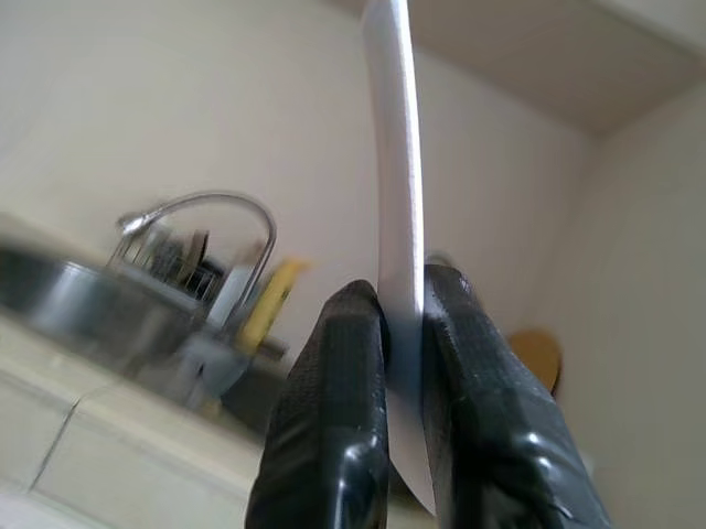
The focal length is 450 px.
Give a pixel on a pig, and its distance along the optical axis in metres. No pig visible
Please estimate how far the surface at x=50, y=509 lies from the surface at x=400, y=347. About 0.436 m
